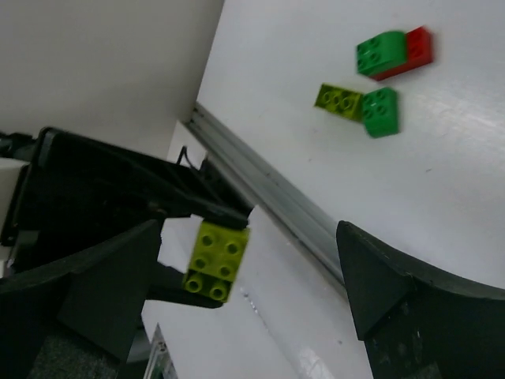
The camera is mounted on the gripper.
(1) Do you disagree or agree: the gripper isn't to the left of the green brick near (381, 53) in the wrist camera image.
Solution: disagree
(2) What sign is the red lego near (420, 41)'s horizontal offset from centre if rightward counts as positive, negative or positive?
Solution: positive
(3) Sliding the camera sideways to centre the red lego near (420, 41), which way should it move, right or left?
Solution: right
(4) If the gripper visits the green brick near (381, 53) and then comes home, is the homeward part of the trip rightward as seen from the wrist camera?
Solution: no
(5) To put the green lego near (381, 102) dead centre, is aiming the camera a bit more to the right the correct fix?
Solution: yes
